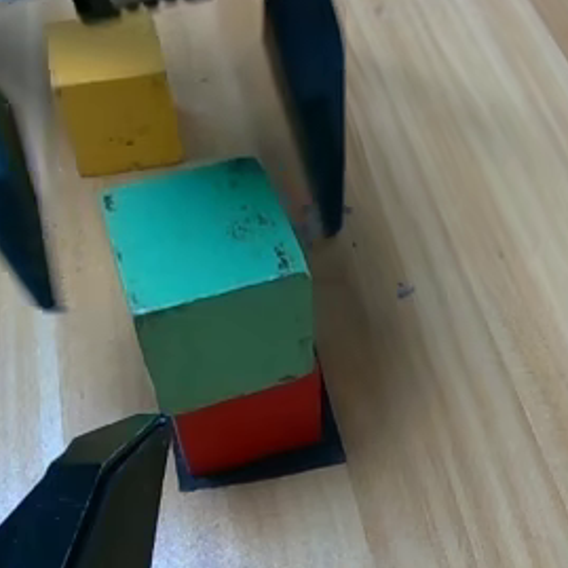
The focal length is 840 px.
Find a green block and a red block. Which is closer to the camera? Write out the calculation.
Green block: pixel (212, 269), depth ≈ 17.6 cm
Red block: pixel (277, 419), depth ≈ 22.3 cm
Comparison: 17.6 < 22.3
Answer: green block
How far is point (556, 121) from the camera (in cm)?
32.1
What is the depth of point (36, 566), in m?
0.086
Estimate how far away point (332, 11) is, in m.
0.180
